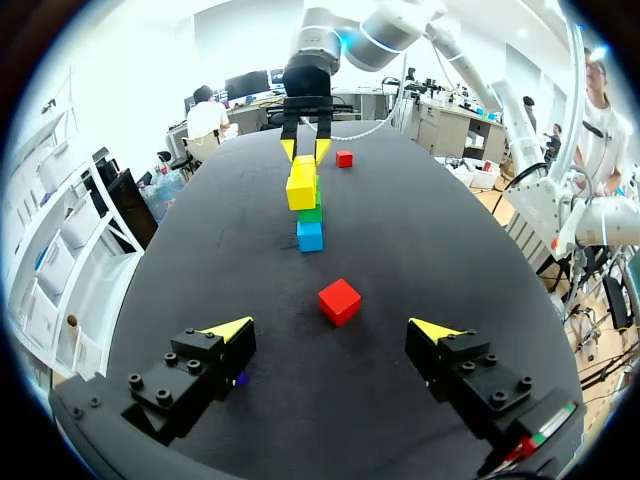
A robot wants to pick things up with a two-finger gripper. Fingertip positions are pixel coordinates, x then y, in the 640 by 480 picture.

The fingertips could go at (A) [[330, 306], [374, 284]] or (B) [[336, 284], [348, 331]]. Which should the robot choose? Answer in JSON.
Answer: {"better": "B", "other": "finger_hits_object"}

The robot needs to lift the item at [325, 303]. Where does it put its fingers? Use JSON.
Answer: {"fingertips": [[315, 317], [362, 295]]}

